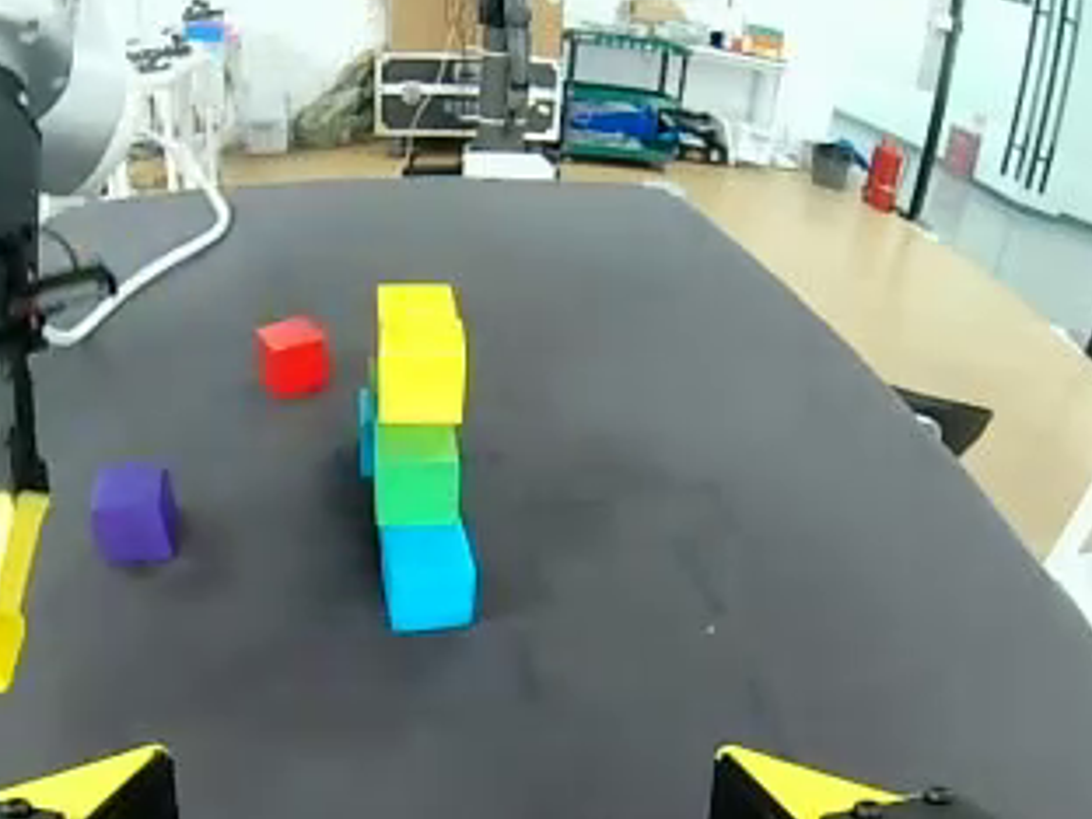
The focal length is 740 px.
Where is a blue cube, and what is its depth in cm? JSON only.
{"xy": [428, 561], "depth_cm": 26.1}
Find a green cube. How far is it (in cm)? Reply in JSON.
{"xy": [414, 463], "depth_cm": 26.0}
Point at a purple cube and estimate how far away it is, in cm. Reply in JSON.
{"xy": [134, 498], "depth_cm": 27.5}
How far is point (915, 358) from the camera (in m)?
2.327
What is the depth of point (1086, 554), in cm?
119.2
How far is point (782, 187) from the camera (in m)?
4.008
